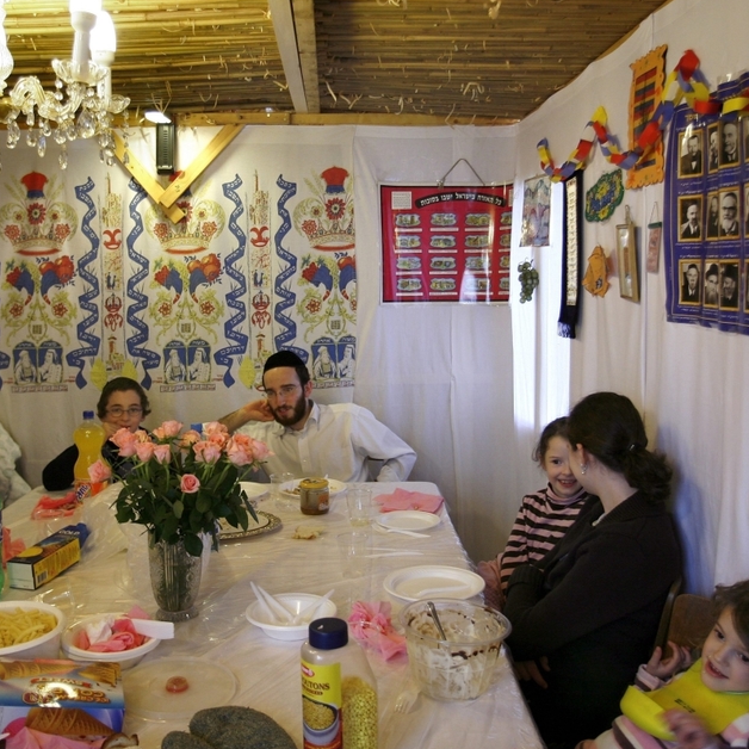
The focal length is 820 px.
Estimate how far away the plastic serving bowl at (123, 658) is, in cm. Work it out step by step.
Edge pixels: (65, 631), (154, 648)
Real size ≈ 18.2 cm
Apparent size = √((154 − 65)² + (648 − 631)²) = 91 px
Distance from the camera = focal length × real size ÷ apparent size = 820 × 18.2 ÷ 91 = 164.0 cm
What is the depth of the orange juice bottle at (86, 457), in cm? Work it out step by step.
Edge pixels: (88, 410), (89, 496)
Real size ≈ 32.8 cm
Apparent size = √((89 − 88)² + (496 − 410)²) = 86 px
Distance from the camera = focal length × real size ÷ apparent size = 820 × 32.8 ÷ 86 = 312.7 cm
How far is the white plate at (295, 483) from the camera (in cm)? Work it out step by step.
Edge pixels: (277, 487), (346, 486)
Real size ≈ 26.0 cm
Apparent size = √((346 − 277)² + (487 − 486)²) = 69 px
Distance from the camera = focal length × real size ÷ apparent size = 820 × 26.0 ÷ 69 = 309.0 cm
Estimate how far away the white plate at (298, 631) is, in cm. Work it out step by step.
Edge pixels: (245, 613), (336, 613)
Real size ≈ 20.8 cm
Apparent size = 336 − 245 = 91 px
Distance from the camera = focal length × real size ÷ apparent size = 820 × 20.8 ÷ 91 = 187.4 cm
